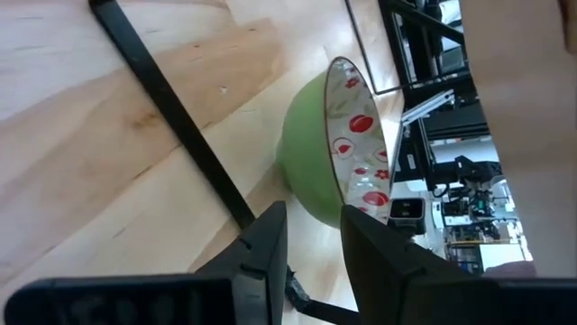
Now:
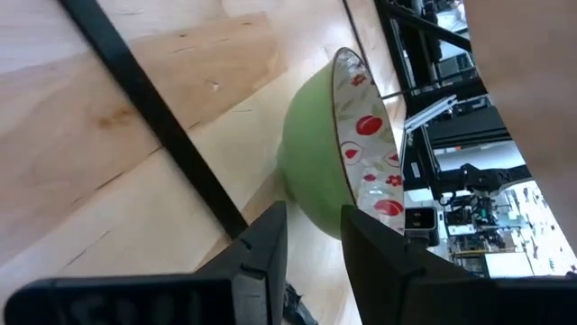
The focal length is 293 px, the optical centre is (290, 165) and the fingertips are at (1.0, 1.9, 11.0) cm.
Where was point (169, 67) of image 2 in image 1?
[186, 75]
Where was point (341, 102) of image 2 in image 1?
[336, 102]
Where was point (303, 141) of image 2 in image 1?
[299, 138]
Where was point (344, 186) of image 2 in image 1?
[332, 180]
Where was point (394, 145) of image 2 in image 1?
[383, 142]
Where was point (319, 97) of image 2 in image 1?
[315, 99]
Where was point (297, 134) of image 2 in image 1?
[294, 132]
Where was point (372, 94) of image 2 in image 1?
[365, 95]
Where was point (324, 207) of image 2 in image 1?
[315, 196]
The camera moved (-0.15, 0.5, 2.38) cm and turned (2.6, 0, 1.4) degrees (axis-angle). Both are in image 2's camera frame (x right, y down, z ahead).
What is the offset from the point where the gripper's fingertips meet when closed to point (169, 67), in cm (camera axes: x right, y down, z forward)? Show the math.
Match in image 1: (186, 75)
Lens distortion: small
Without the rotation = (186, 75) rotated by (-2.6, 0, -1.4) degrees = (185, 92)
Parallax in y = 92 - 67 = 25 px
Pixels from centre = 92 - 165 = -73 px
Depth = (focal length * move down - pixels from centre * move ahead) / parallax = (293 * 0.5 - (-73) * 2.38) / 25 = (146.5 - (-173.74)) / 25 = 320.24 / 25 = 12.8 cm
Right of the camera = (x - centre x) * depth / focal length = (169 - 290) * 12.8 / 293 = -5.3 cm
Down from the camera = (y - centre y) * depth / focal length = (67 - 165) * 12.8 / 293 = -4.3 cm
From the fingertips = (right, down, depth) - fingertips = (-5.3, -4.3, 12.8) - (1.0, 1.9, 11.0) = (-6.3, -6.2, 1.8) cm
Would the fingertips close on that exact spot? no
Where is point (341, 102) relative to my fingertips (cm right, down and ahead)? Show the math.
Match in image 1: (336, 102)
Lens distortion: small
Without the rotation = (336, 102) rotated by (-2.6, 0, -1.4) degrees = (334, 115)
Parallax in y = 115 - 102 = 13 px
Pixels from centre = 115 - 165 = -50 px
Depth = (focal length * move down - pixels from centre * move ahead) / parallax = (293 * 0.5 - (-50) * 2.38) / 13 = (146.5 - (-119)) / 13 = 265.5 / 13 = 20.4 cm
Right of the camera = (x - centre x) * depth / focal length = (341 - 290) * 20.4 / 293 = 3.6 cm
Down from the camera = (y - centre y) * depth / focal length = (102 - 165) * 20.4 / 293 = -4.4 cm
From the fingertips = (right, down, depth) - fingertips = (3.6, -4.4, 20.4) - (1.0, 1.9, 11.0) = (2.6, -6.3, 9.4) cm
Would the fingertips close on that exact spot? no
